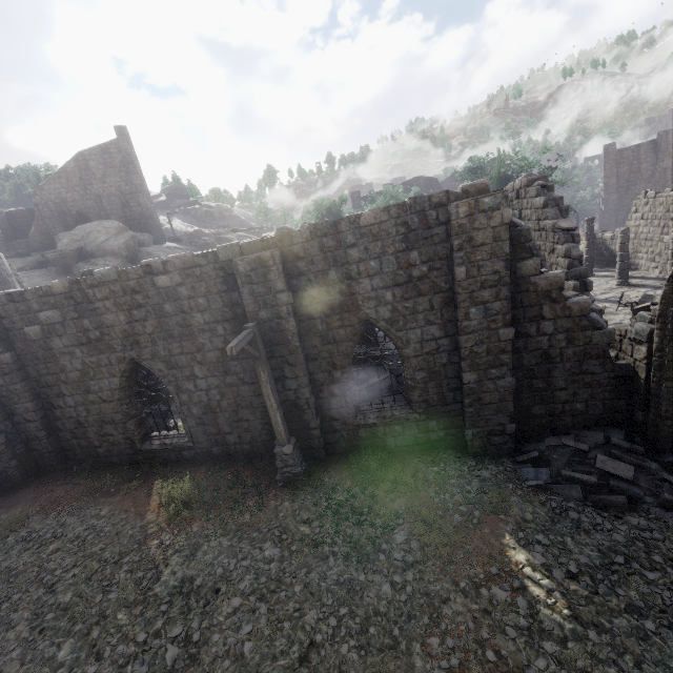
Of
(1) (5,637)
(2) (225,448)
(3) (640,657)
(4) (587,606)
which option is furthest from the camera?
(2) (225,448)

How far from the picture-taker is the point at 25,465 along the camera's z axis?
1186cm

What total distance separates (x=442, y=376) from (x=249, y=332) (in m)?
5.43

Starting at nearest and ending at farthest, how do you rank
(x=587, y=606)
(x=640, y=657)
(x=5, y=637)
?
(x=640, y=657) < (x=587, y=606) < (x=5, y=637)

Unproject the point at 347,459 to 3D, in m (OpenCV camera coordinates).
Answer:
(0.34, 3.82, 10.50)

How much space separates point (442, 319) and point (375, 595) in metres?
6.36

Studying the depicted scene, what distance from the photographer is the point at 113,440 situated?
1170 cm

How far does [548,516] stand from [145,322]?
11.8m

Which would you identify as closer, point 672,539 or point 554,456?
point 672,539

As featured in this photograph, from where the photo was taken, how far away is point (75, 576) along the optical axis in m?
7.80

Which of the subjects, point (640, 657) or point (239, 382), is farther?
point (239, 382)

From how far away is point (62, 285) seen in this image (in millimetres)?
9961

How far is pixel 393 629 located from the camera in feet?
19.4

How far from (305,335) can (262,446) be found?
13.7 ft

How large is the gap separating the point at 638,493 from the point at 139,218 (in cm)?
4752

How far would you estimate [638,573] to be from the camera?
6.27 meters

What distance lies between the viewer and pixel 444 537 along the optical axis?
7.27m

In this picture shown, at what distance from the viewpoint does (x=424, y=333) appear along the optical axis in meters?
9.20

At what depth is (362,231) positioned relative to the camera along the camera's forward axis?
27.9ft

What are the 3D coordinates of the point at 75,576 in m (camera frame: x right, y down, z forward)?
(-6.06, 5.57, 7.80)

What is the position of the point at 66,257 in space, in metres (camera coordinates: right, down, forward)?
(-25.44, -7.49, 31.73)

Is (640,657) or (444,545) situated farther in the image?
(444,545)

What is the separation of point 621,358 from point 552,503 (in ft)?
14.9
